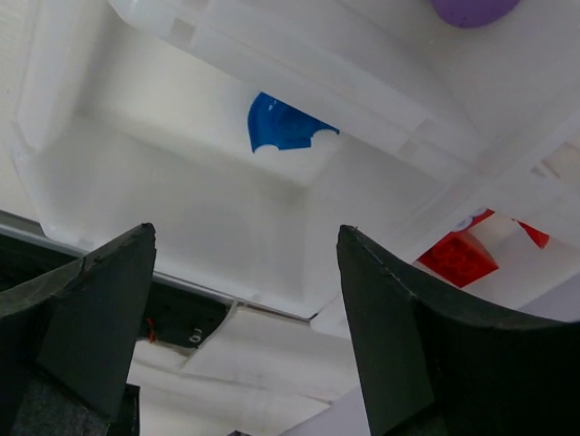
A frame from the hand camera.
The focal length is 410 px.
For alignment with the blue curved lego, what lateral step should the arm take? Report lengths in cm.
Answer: right: 1.5 cm
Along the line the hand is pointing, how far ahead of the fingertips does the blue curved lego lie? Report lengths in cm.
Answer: 7.8 cm
